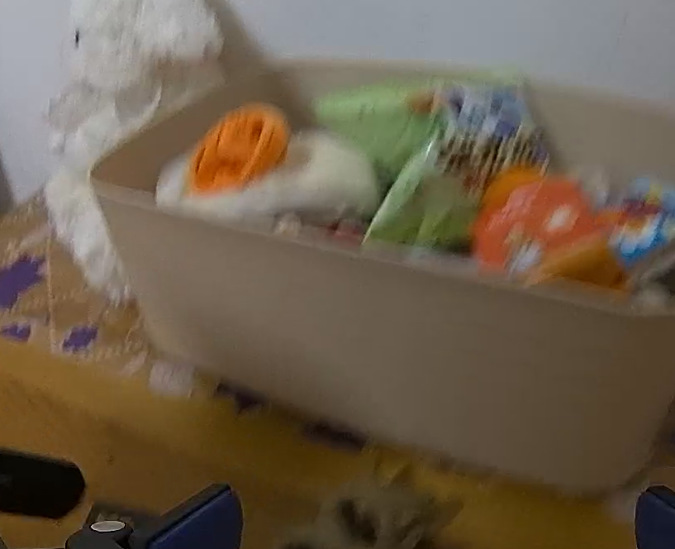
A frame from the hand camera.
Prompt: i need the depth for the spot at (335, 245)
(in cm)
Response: About 20.7 cm from the camera.

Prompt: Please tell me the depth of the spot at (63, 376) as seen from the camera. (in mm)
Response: The spot at (63, 376) sits about 351 mm away.

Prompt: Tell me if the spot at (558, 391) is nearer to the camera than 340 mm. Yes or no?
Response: Yes

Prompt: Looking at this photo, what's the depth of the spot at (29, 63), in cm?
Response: Close to 52.5 cm.

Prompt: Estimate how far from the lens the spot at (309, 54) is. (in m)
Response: It's 0.408 m away.

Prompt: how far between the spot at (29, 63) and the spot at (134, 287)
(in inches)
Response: It's about 14.3 in.

